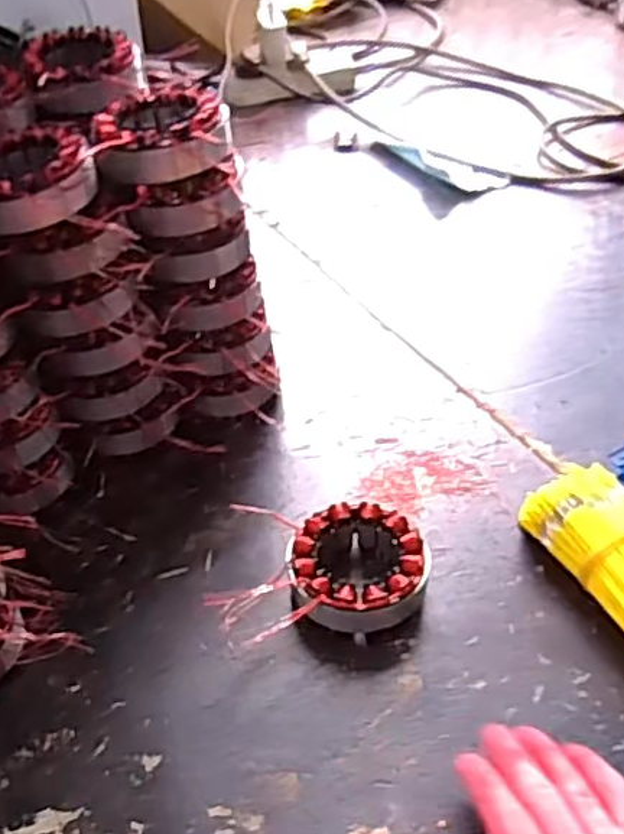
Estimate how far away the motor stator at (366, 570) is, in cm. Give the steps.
Endpoints: (286, 570), (429, 570)
Actual size: about 9.3 cm
Size in the image = 429 - 286 = 143 px
Focal length: about 840 px
Distance = focal length * actual size / size in the image = 840 * 9.3 / 143 = 54.6 cm
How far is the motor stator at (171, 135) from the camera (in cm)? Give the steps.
Endpoints: (92, 140), (233, 141)
Actual size: about 9.3 cm
Size in the image = sqrt((233 - 92)^2 + (141 - 140)^2) = 141 px
Distance = focal length * actual size / size in the image = 840 * 9.3 / 141 = 55.4 cm
